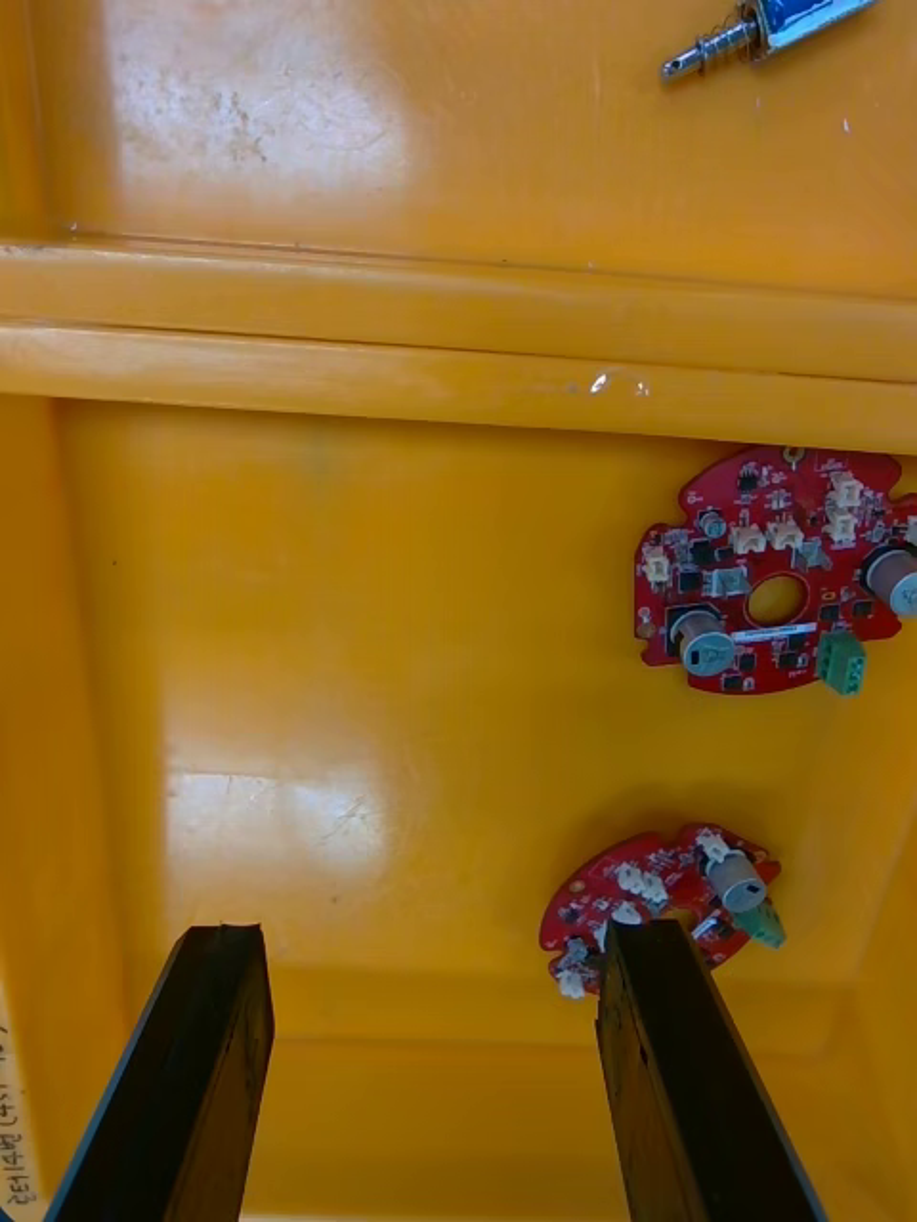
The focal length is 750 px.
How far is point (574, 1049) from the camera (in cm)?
31.8
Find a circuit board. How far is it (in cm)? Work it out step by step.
Location: (816, 520)
Edge pixels: (635, 570), (864, 570)
Size in the image = 864 - 635 = 229 px
Actual size ≈ 7.3 cm
Distance from the camera = focal length · actual size / size in the image = 750 · 7.3 / 229 = 23.9 cm
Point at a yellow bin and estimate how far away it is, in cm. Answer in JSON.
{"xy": [319, 531], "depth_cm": 23.7}
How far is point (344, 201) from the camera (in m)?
0.20
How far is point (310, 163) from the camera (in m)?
0.20
